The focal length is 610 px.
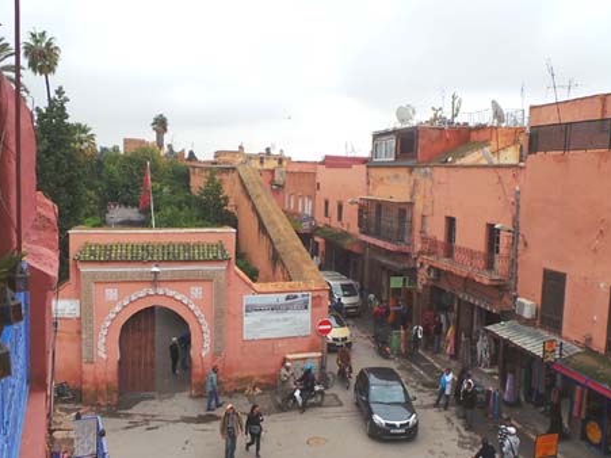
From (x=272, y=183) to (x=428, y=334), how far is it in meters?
24.2

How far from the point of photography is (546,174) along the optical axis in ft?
54.9

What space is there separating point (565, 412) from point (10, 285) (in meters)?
15.7

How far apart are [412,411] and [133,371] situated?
843 centimetres

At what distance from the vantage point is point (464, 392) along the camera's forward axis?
1665cm

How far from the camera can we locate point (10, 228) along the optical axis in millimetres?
5845

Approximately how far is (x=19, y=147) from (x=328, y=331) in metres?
13.5

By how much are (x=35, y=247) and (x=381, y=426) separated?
10298mm

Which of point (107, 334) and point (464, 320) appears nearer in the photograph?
point (107, 334)

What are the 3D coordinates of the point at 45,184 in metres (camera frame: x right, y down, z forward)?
(-11.27, -1.91, 26.60)

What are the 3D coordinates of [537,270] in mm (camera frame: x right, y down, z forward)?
(6631, 1182, 17223)

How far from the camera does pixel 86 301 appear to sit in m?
17.4

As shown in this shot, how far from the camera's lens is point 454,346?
22.9 m

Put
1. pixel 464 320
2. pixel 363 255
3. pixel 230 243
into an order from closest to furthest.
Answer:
pixel 230 243 → pixel 464 320 → pixel 363 255

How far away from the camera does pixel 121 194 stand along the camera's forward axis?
45681 millimetres

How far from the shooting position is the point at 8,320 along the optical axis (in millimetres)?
4972

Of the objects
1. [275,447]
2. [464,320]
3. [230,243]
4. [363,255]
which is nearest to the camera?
[275,447]

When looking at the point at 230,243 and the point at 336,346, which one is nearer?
the point at 230,243

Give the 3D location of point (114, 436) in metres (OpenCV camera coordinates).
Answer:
(-4.89, 5.33, 15.69)

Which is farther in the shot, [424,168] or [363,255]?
[363,255]

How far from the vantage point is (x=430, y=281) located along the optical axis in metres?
23.5

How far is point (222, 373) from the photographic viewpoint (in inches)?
734

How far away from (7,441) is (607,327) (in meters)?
13.9
